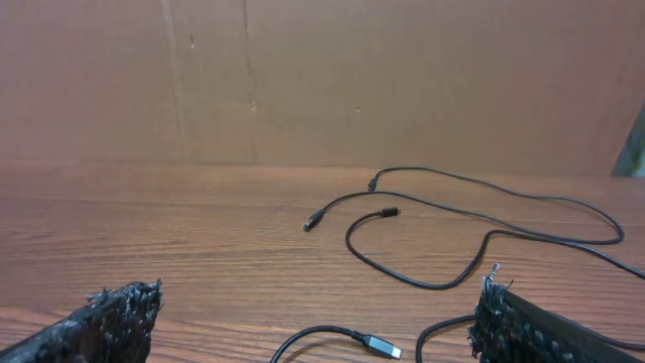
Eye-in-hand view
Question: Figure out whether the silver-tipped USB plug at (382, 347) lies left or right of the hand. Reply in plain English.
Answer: Relative to the end effector, the silver-tipped USB plug at (382, 347) falls on the right.

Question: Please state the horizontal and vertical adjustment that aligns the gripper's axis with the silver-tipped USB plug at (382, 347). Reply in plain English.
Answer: To center the silver-tipped USB plug at (382, 347) on the tool axis, the gripper moves 2.1 in right and 6.8 in down.

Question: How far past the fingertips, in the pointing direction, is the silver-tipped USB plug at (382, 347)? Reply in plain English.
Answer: Along where the gripper points, the separation between its tips and the silver-tipped USB plug at (382, 347) is 4.8 in.

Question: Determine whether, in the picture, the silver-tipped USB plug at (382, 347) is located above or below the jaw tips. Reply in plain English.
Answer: The silver-tipped USB plug at (382, 347) appears below the jaw tips in the picture.

